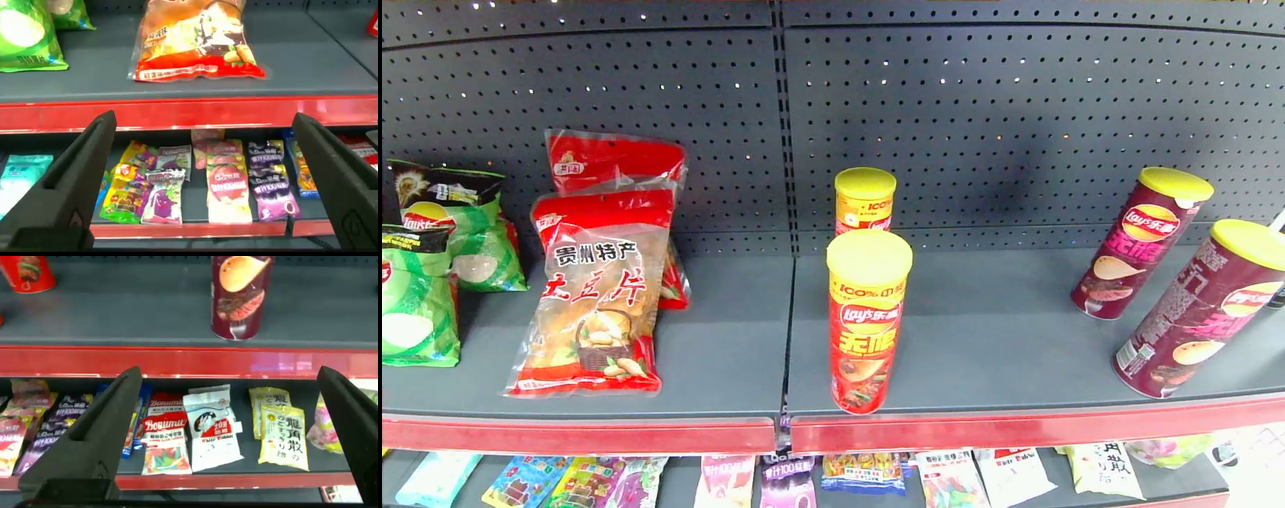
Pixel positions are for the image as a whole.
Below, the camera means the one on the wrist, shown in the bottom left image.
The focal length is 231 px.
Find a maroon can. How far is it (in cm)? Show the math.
Location: (241, 294)
Edge pixels: (213, 298), (265, 298)
Span in the image = 265 - 213 = 52 px
True span ≈ 6.0 cm
Depth = focal length × true span / span in the image = 231 × 6.0 / 52 = 26.7 cm
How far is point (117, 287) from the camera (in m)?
0.411
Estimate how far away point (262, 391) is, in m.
0.763
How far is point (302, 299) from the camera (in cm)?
38.5
